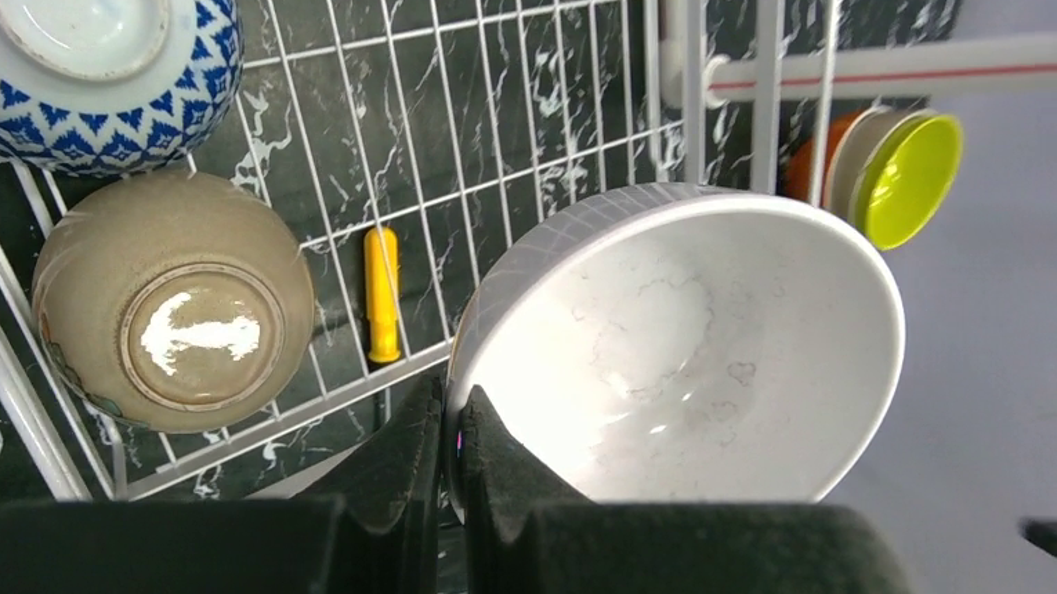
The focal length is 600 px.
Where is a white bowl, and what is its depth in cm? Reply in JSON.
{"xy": [680, 337], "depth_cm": 17.6}
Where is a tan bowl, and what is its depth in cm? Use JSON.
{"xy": [172, 283], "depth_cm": 21.0}
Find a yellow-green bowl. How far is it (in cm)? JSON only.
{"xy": [912, 169], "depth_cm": 51.8}
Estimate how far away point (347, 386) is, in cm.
38.0
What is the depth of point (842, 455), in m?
0.153
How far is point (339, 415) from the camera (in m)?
0.382
